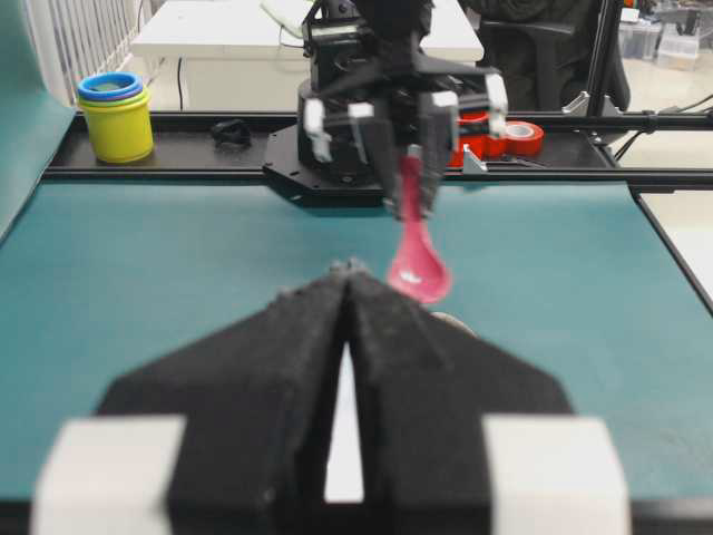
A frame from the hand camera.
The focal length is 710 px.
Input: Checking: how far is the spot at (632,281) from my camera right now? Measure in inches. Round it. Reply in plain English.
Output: The scene depth at the spot at (632,281) is 25 inches.
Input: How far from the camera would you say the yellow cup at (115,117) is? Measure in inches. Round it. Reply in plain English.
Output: The yellow cup at (115,117) sits 31 inches from the camera.
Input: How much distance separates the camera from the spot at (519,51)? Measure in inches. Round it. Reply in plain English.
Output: Measured from the camera, the spot at (519,51) is 72 inches away.
